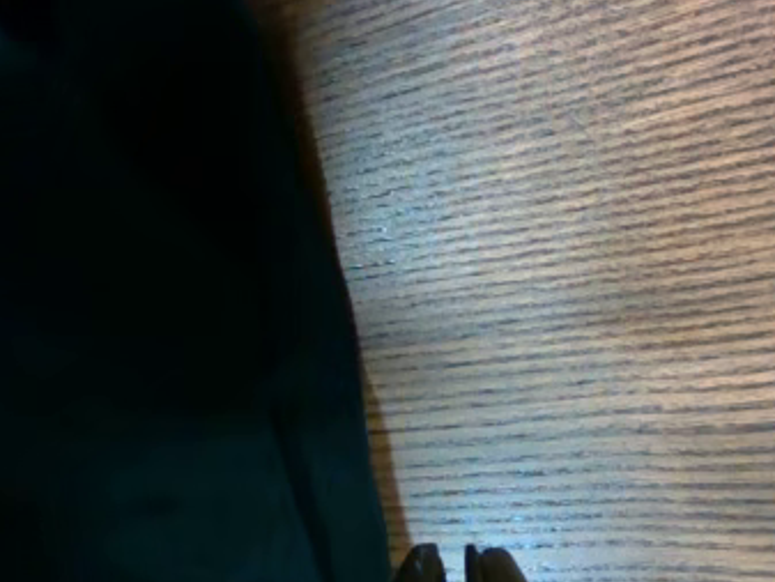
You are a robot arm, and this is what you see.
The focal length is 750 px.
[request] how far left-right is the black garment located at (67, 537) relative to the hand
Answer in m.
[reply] left by 0.092 m
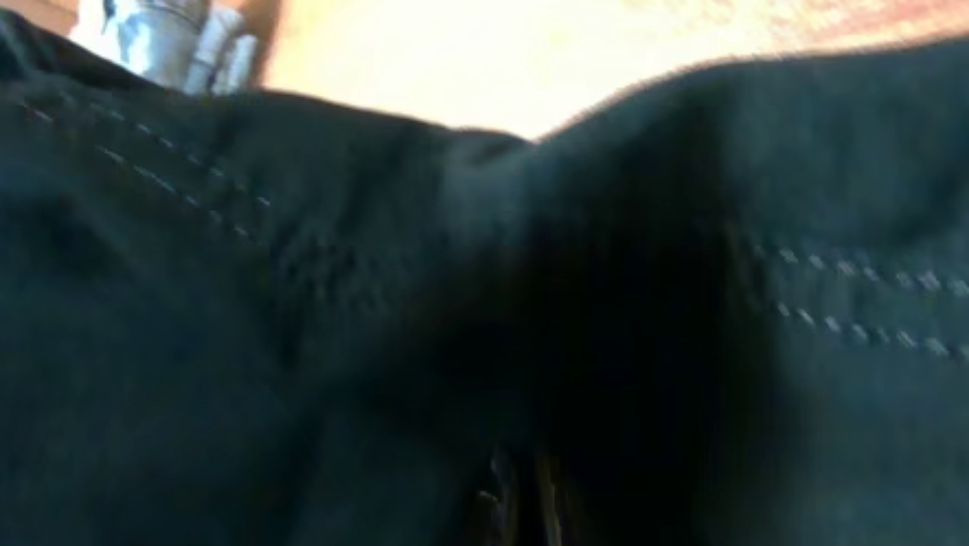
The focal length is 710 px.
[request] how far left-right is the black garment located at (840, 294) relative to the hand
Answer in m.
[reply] right by 0.039 m
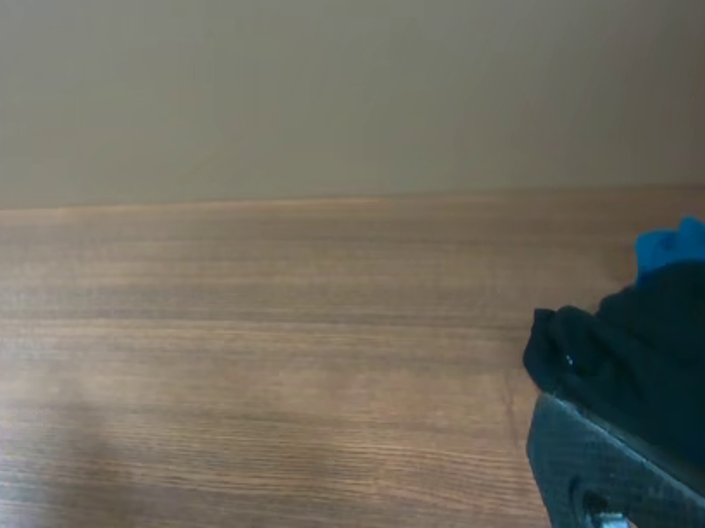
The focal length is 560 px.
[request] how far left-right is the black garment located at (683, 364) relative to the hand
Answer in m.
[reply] right by 0.230 m
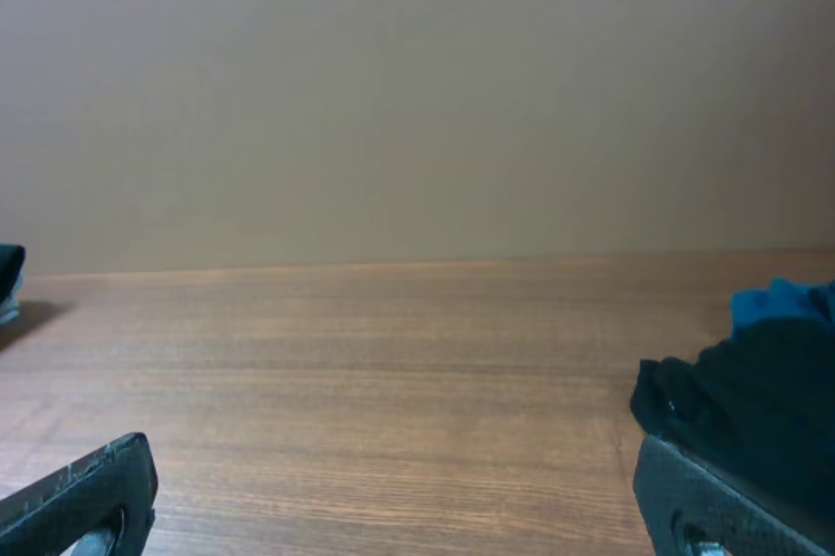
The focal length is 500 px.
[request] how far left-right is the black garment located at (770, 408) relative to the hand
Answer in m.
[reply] right by 0.229 m
